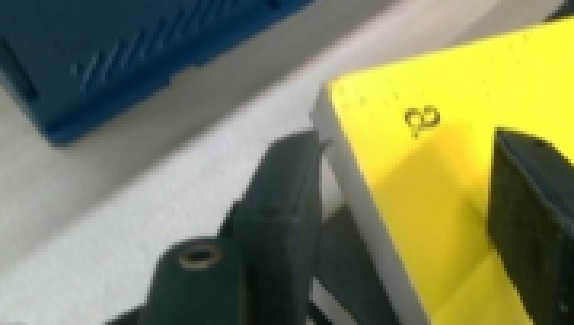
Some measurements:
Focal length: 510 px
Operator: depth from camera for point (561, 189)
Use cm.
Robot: roughly 7.0 cm
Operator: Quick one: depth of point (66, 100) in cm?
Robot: roughly 14.9 cm
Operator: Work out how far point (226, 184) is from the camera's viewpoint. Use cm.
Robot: roughly 16.1 cm
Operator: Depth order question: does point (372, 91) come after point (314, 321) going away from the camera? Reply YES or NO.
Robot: NO
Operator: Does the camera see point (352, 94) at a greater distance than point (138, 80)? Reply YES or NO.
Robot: NO
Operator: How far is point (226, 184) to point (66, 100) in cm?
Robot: roughly 5.0 cm
